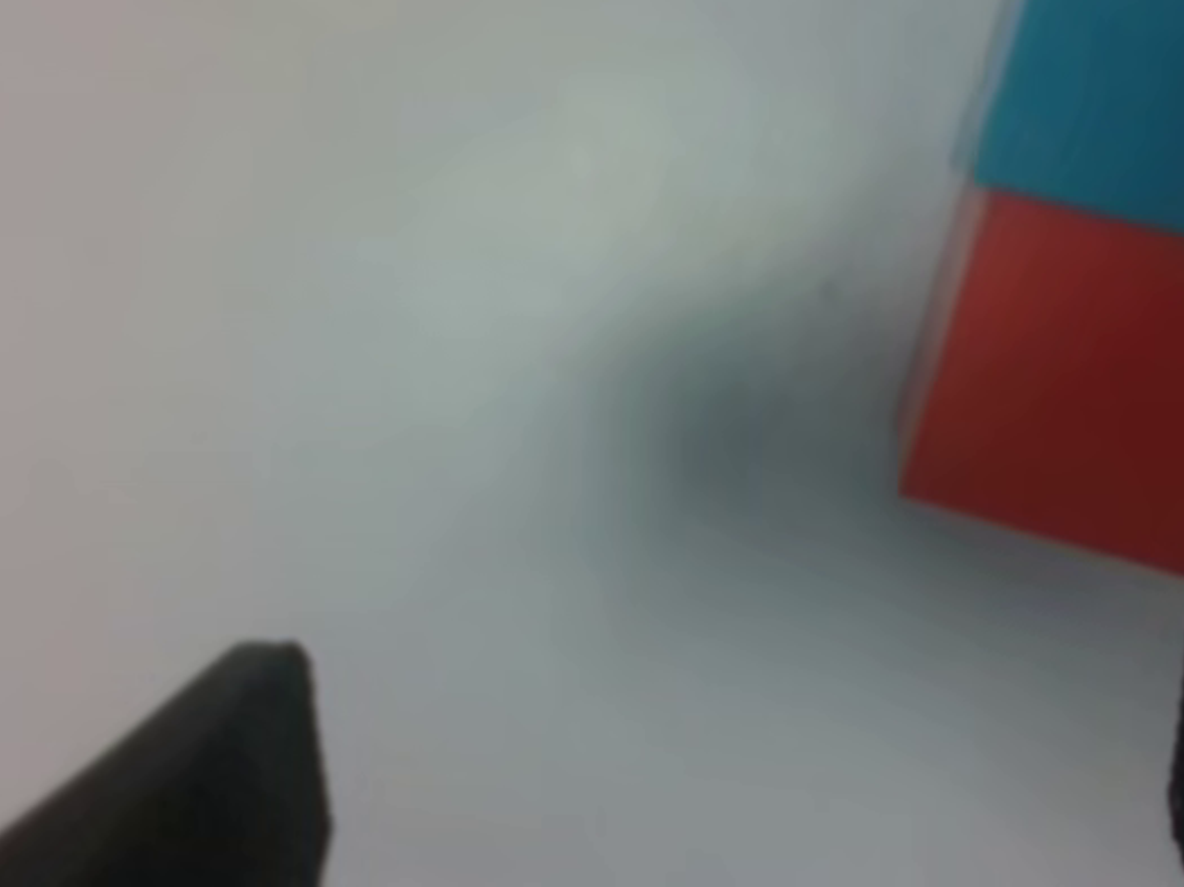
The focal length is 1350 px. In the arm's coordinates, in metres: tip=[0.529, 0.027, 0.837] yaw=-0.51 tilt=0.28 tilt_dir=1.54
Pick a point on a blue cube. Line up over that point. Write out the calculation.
Blue cube: at (1180, 50)
Spot straight below the gripper: (791, 461)
Offset right in the picture ≈ 0.048 m
Offset up in the picture ≈ 0.059 m
Picture right, in the arm's axes = (cos(yaw), sin(yaw)) = (cos(-0.51), sin(-0.51)) = (0.873, -0.488)
Picture up, in the arm's axes = (-sin(yaw), cos(yaw)) = (0.488, 0.873)
Move = offset right × picture right + offset up × picture up = 0.048 × (0.873, -0.488) + 0.059 × (0.488, 0.873) = (0.071, 0.028) m
Target = tip + move = (0.529, 0.027) + (0.071, 0.028) = (0.600, 0.055) m
Distance to move = √(0.071² + 0.028²) = 0.076 m
Lined up already (within 0.02 m)? 0.076 ≥ 0.02, so no
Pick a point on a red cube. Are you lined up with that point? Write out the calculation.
Red cube: at (1092, 380)
Spot straight below the gripper: (791, 461)
Offset right in the picture ≈ 0.039 m
Offset up in the picture ≈ 0.020 m
Picture right, in the arm's axes = (cos(yaw), sin(yaw)) = (cos(-0.51), sin(-0.51)) = (0.873, -0.488)
Picture up, in the arm's axes = (-sin(yaw), cos(yaw)) = (0.488, 0.873)
Move = offset right × picture right + offset up × picture up = 0.039 × (0.873, -0.488) + 0.020 × (0.488, 0.873) = (0.044, -0.002) m
Target = tip + move = (0.529, 0.027) + (0.044, -0.002) = (0.573, 0.025) m
Distance to move = √(0.044² + (-0.002)²) = 0.044 m
Lined up (within 0.02 m)? 0.044 ≥ 0.02, so no
